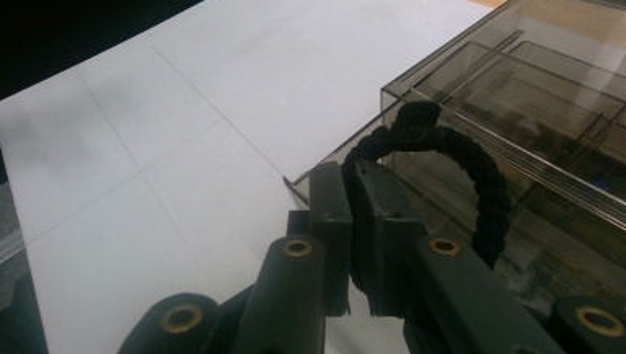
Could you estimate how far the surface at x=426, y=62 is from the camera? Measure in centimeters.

Depth: 18.5 centimeters.

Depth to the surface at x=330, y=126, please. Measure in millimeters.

Approximately 315 millimeters.

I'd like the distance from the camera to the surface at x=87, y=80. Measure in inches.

Looks like 16.9 inches.

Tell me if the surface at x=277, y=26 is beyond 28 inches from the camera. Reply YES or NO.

NO

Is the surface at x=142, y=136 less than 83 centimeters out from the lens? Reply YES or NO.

YES

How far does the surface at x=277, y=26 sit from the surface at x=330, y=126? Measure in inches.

Around 7.4 inches, point to point.

